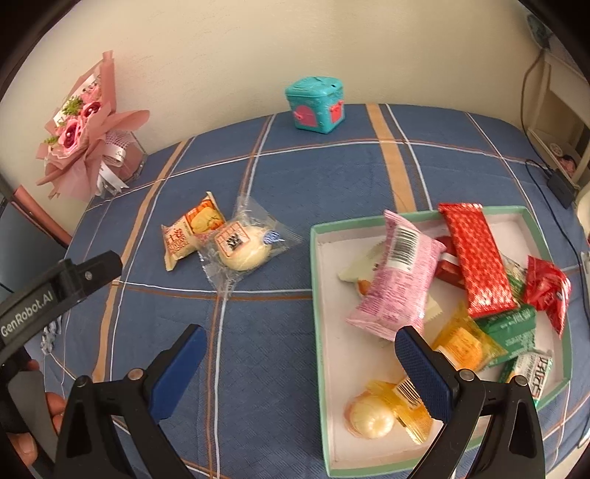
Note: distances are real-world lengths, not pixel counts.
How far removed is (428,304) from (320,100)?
12.17 inches

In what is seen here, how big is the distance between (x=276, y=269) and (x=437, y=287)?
0.546 ft

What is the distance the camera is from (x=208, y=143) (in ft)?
1.320

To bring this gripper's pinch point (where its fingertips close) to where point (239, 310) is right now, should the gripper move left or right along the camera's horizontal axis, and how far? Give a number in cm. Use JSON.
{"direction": "left", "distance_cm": 6.3}

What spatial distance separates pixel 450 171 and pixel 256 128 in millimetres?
354

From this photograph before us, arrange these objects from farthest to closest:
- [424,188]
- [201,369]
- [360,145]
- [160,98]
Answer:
1. [160,98]
2. [360,145]
3. [424,188]
4. [201,369]

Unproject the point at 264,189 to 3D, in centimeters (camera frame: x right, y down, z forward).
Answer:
(-4.6, -9.5, 29.3)

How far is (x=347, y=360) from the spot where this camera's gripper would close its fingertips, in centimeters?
8.5

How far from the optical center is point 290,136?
1.135 ft

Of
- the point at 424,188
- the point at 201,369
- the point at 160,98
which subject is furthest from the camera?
the point at 160,98

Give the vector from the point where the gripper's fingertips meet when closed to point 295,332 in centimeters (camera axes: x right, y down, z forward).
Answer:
(-0.4, 3.2, 7.6)

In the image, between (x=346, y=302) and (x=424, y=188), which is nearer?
(x=346, y=302)

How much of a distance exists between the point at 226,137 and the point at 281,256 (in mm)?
311

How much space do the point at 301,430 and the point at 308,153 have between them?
13.63 inches

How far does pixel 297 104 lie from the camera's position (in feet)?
0.992

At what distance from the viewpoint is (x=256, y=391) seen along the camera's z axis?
0.605 ft

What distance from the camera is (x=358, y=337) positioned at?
18.9cm

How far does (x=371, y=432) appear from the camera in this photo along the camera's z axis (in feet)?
0.402

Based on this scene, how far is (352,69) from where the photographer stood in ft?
1.085

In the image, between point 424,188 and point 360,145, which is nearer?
point 424,188

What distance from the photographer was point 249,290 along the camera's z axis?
0.234m

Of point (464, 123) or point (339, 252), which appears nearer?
point (339, 252)

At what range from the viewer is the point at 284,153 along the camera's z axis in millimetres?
323

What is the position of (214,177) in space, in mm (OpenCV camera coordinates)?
(-137, -133, 333)

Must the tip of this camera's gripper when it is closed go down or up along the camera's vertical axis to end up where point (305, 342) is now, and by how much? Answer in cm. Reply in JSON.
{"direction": "down", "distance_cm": 4.0}

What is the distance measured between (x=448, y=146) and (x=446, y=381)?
363 mm

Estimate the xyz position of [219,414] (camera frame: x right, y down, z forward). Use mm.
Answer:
(-79, 154, 177)
